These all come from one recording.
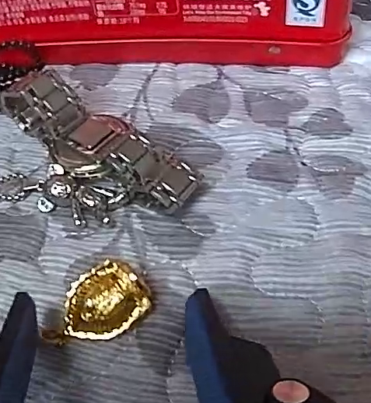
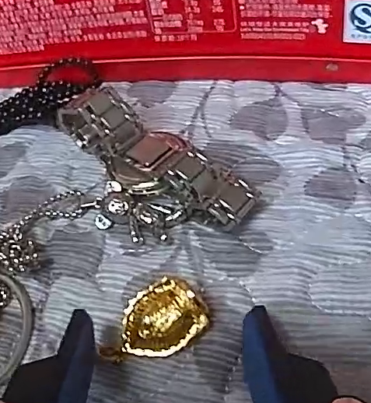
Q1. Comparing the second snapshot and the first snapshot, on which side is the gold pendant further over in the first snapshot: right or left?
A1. Left

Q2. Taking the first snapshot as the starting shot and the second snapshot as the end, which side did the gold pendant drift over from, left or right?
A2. Left

